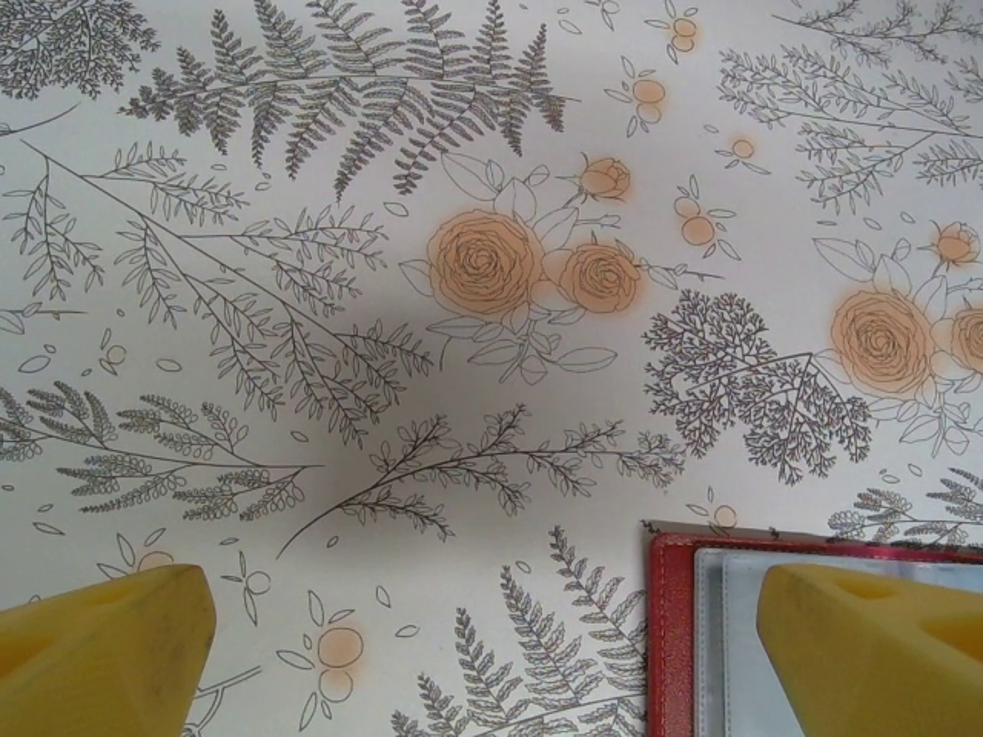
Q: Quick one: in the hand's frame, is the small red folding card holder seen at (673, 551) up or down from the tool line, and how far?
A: 2.3 inches down
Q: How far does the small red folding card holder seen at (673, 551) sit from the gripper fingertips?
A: 4.2 inches
